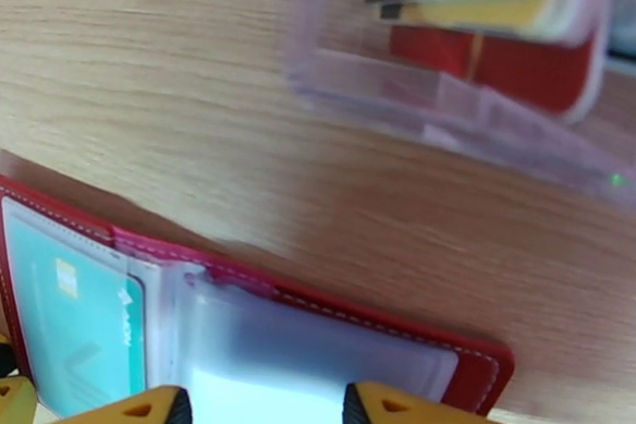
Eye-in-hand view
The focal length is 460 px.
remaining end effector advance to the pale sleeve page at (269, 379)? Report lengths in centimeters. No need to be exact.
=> roughly 1 cm
